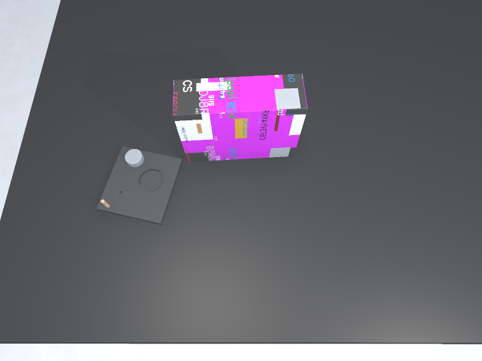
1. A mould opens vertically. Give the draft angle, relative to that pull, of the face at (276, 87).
~90 deg
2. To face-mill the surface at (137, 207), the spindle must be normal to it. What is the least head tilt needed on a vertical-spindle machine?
~0 deg
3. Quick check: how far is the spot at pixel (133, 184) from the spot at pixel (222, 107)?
~20.0 cm
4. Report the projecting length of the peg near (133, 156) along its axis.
~1.1 cm
